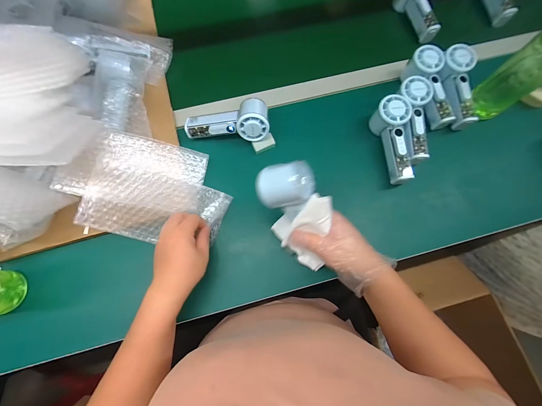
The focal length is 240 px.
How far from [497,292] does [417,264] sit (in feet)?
1.015

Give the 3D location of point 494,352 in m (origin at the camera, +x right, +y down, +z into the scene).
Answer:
(0.678, 0.450, 0.726)

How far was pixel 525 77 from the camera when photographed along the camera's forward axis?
15.15 inches

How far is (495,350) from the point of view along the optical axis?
2.369 ft

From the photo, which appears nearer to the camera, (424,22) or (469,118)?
(469,118)

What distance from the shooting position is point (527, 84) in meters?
0.393

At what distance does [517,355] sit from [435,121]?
2.317ft

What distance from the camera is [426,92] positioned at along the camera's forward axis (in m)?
0.433

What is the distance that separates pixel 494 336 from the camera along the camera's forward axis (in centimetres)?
70.8

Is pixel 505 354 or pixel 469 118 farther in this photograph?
pixel 505 354

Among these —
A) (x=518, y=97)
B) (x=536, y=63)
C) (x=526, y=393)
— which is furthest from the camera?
(x=526, y=393)

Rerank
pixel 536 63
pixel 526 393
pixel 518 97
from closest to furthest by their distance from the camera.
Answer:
pixel 536 63
pixel 518 97
pixel 526 393

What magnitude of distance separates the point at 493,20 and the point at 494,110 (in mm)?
274

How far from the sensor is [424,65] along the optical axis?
17.73 inches

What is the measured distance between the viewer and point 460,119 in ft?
1.458

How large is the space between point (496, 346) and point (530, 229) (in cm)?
36.9

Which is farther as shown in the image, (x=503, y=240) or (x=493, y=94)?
(x=503, y=240)

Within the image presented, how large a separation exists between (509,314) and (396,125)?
2.673ft

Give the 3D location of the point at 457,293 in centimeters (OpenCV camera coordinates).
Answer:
(69.2, 33.4, 88.9)

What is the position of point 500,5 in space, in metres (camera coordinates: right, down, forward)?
(0.508, -0.436, 0.531)

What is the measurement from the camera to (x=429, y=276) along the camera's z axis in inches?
39.83

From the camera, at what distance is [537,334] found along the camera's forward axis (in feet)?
2.407

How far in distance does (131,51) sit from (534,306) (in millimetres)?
1178
